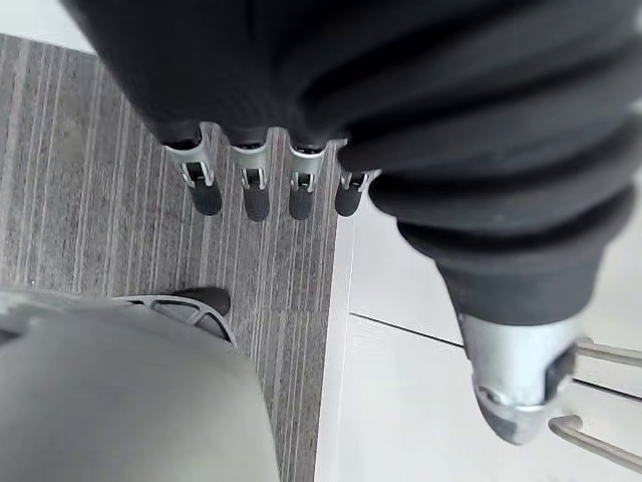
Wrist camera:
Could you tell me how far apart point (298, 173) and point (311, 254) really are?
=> 0.482 m
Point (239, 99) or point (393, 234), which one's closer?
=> point (239, 99)
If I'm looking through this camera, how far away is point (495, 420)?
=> 0.112 m
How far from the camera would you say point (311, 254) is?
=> 0.647 m
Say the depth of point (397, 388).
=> 0.437 m
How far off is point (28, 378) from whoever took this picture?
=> 0.123 m
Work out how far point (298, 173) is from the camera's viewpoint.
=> 0.169 m
